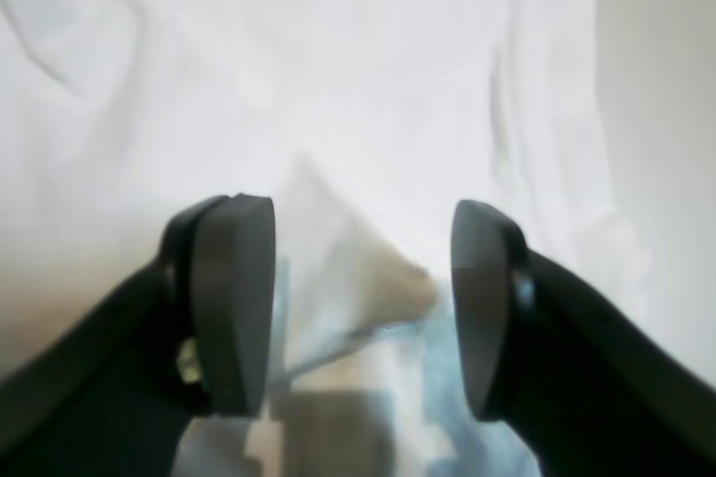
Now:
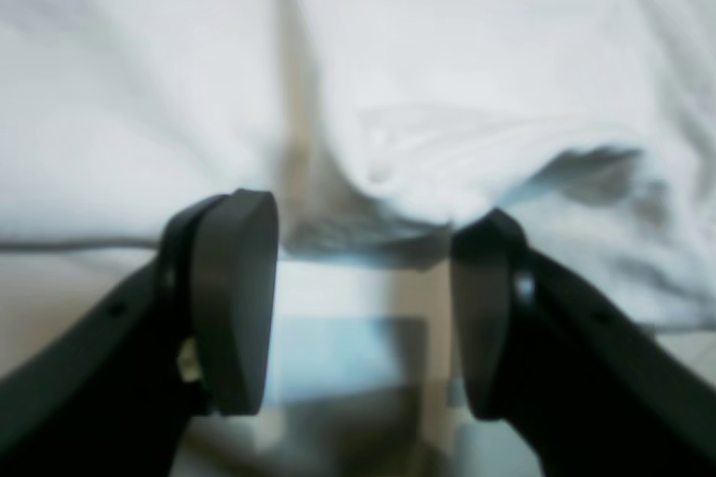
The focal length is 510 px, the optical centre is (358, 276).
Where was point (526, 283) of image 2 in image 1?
on the gripper
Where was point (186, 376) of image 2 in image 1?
on the gripper
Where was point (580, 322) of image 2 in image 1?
on the gripper
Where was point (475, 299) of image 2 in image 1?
on the gripper
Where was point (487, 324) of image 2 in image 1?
on the gripper
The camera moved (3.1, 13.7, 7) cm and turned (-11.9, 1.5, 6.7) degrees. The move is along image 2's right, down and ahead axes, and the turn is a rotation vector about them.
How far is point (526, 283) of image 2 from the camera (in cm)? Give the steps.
Same point in image 1: it moves with the camera, so can't triangulate
Estimated depth: about 8.1 cm
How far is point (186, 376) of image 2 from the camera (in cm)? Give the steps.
Same point in image 1: it moves with the camera, so can't triangulate
Estimated depth: about 8.9 cm
